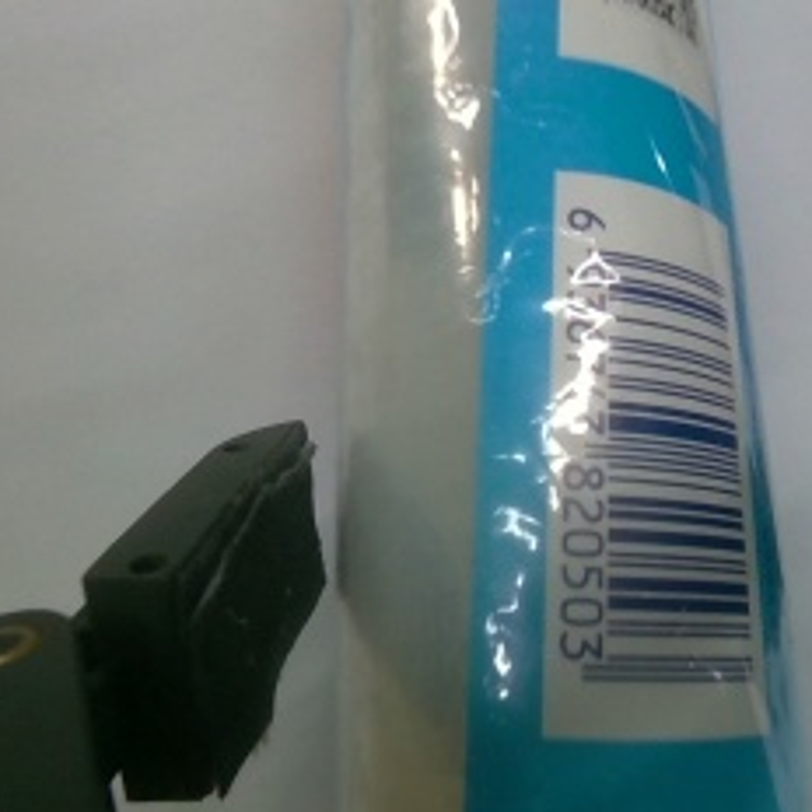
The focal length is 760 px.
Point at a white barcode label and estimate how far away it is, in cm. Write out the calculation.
Position in the image: (649, 586)
Opposite edges: (652, 190), (652, 736)
Size in the image = 736 - 190 = 546 px
Actual size ~ 6.6 cm
Depth = focal length * actual size / size in the image = 760 * 6.6 / 546 = 9.2 cm
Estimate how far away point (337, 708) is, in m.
0.120
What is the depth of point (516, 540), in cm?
7.6
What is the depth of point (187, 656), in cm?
6.5
